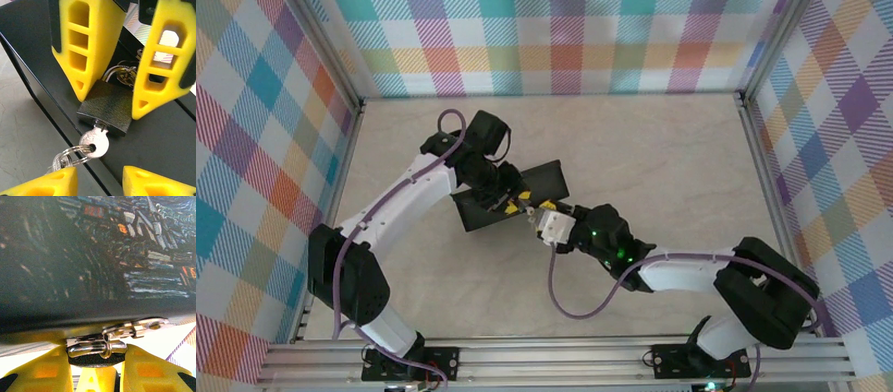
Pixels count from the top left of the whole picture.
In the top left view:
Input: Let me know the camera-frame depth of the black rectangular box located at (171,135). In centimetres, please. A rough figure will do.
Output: 12 centimetres.
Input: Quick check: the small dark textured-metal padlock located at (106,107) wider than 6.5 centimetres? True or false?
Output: False.
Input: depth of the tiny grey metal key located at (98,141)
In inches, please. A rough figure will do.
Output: 4 inches.
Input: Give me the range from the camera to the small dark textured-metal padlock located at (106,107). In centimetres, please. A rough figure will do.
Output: 11 centimetres.
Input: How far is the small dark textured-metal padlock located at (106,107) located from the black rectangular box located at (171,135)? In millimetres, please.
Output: 51 millimetres.
